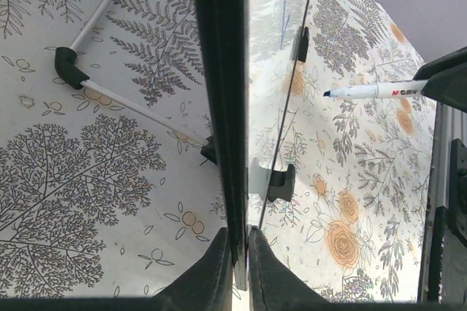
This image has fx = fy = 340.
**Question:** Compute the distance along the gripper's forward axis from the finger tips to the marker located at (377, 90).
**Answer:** 0.099 m

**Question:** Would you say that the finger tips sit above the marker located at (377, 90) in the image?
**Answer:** no

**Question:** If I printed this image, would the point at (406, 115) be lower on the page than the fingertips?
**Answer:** no

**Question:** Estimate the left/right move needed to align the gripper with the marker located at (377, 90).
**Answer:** 0.082 m to the right

